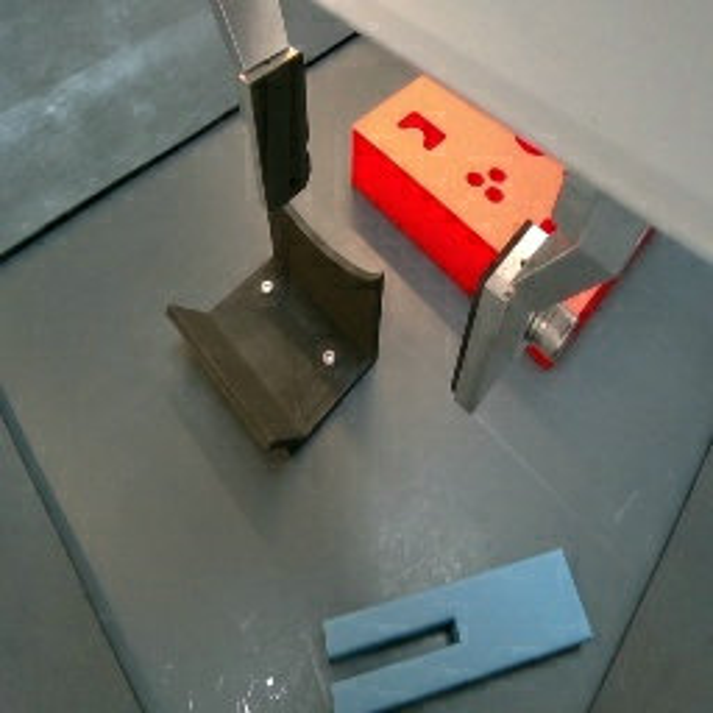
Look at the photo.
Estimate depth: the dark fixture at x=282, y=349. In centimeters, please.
~33.9 centimeters
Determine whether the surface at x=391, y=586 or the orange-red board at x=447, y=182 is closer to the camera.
the surface at x=391, y=586
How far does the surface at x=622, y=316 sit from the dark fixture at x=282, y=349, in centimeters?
~28.5 centimeters
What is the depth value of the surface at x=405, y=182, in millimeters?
~374 millimeters
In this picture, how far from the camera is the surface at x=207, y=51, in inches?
~18.4 inches
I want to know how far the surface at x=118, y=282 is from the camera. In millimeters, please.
~377 millimeters
